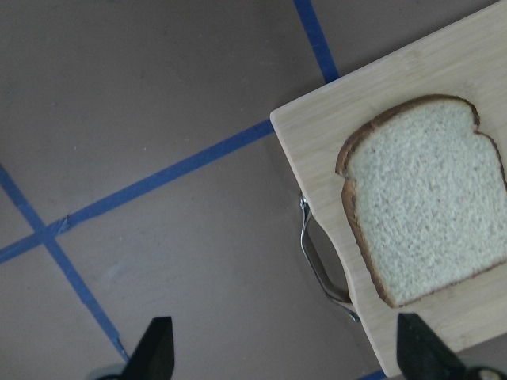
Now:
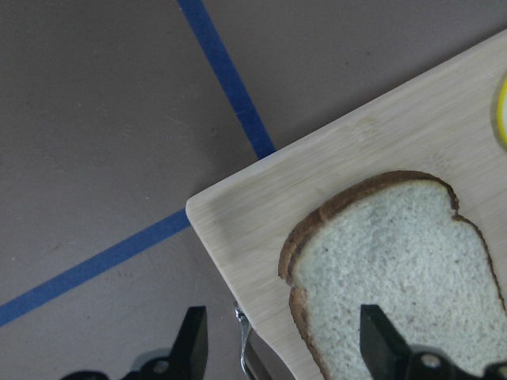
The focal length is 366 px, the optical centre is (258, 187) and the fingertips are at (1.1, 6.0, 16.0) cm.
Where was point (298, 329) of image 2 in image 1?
[346, 215]
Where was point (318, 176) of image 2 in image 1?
[372, 95]
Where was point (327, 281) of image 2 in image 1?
[372, 176]
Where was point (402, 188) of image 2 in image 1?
[436, 104]
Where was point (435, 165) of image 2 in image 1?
[464, 92]
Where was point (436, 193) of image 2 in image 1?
[463, 111]
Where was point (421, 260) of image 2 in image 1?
[446, 165]
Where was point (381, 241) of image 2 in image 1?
[416, 147]
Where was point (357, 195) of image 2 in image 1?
[401, 108]
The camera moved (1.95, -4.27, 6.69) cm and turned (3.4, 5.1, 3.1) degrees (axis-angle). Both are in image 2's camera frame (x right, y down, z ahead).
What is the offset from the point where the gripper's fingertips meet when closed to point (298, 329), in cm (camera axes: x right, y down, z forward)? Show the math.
In image 1: (346, 215)
Lens distortion: small
Without the rotation = (346, 215) rotated by (-3.4, -5.1, -3.1) degrees = (315, 232)
Parallax in y = 232 - 329 = -97 px
Pixels from centre = 232 - 187 = 45 px
Depth = (focal length · move down - pixels from centre · move ahead) / parallax = (366 · (-4.27) - 45 · 6.69) / (-97) = (-1562.82 - 301.05) / (-97) = -1863.87 / (-97) = 19.2 cm
Right of the camera = (x - centre x) · depth / focal length = (298 - 258) · 19.2 / 366 = 2.1 cm
Down from the camera = (y - centre y) · depth / focal length = (329 - 187) · 19.2 / 366 = 7.4 cm
Offset = (right, down, depth) - fingertips = (2.1, 7.4, 19.2) - (1.1, 6.0, 16.0) = (1.0, 1.4, 3.2) cm
Is that point where the fingertips would close? no
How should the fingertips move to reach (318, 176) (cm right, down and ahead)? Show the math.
In image 1: (372, 95)
Lens distortion: small
Without the rotation = (372, 95) rotated by (-3.4, -5.1, -3.1) degrees = (332, 115)
Parallax in y = 115 - 176 = -61 px
Pixels from centre = 115 - 187 = -72 px
Depth = (focal length · move down - pixels from centre · move ahead) / parallax = (366 · (-4.27) - (-72) · 6.69) / (-61) = (-1562.82 - (-481.68)) / (-61) = -1081.14 / (-61) = 17.7 cm
Right of the camera = (x - centre x) · depth / focal length = (318 - 258) · 17.7 / 366 = 2.9 cm
Down from the camera = (y - centre y) · depth / focal length = (176 - 187) · 17.7 / 366 = -0.5 cm
Offset = (right, down, depth) - fingertips = (2.9, -0.5, 17.7) - (1.1, 6.0, 16.0) = (1.8, -6.5, 1.7) cm
Is that point where the fingertips would close? no
